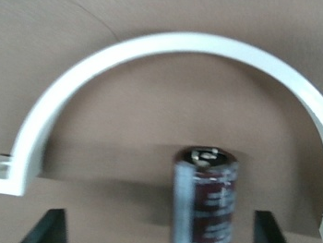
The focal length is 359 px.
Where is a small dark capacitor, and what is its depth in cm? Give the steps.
Location: (206, 202)
Opposite edges: (173, 202), (235, 205)
Span in the image = √((235 − 173)² + (205 − 202)²) = 62 px
Real span ≈ 2.9 cm
Depth = focal length × real span ÷ span in the image = 359 × 2.9 ÷ 62 = 16.8 cm
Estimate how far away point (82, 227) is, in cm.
19.7
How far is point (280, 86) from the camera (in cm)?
17.5
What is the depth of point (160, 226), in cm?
19.5
